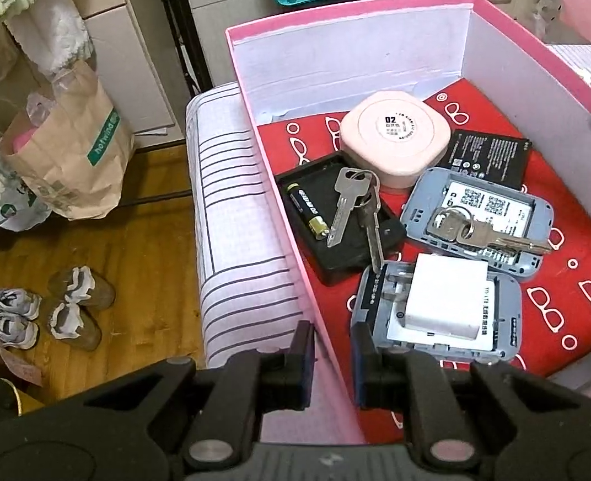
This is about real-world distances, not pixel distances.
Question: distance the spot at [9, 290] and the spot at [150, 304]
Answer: 51.2 centimetres

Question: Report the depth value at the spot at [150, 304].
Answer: 106.1 centimetres

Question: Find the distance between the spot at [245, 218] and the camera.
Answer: 30.2 centimetres

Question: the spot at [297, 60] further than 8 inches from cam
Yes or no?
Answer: yes

